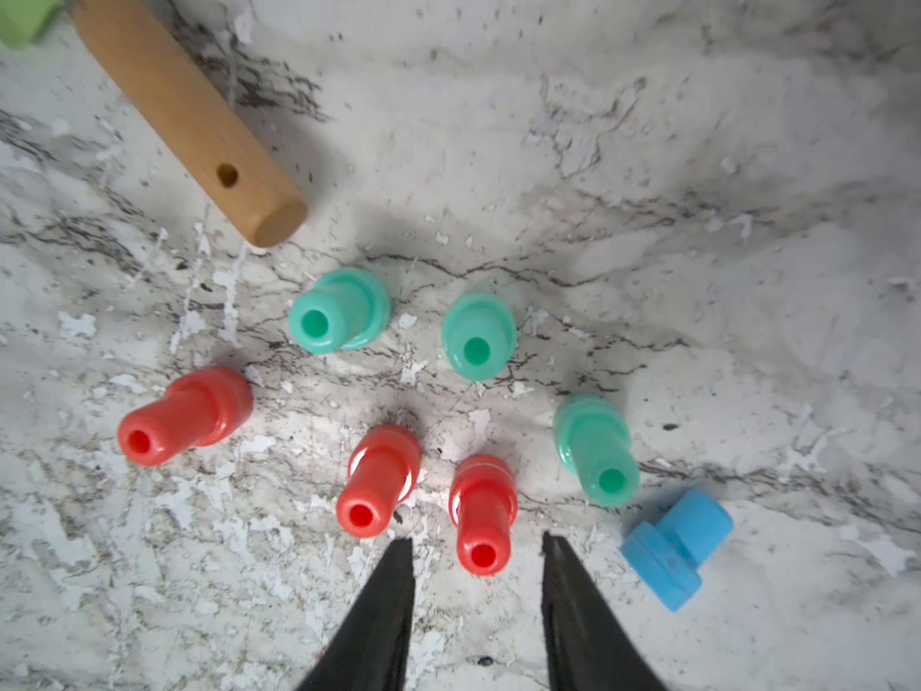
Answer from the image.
Looking at the image, how far left or right of the fingertips is the blue stamp @ (678,548)?

3 inches to the right.

Is the separation between the red stamp @ (483,513) and the tool tip below 3 inches?

Yes.

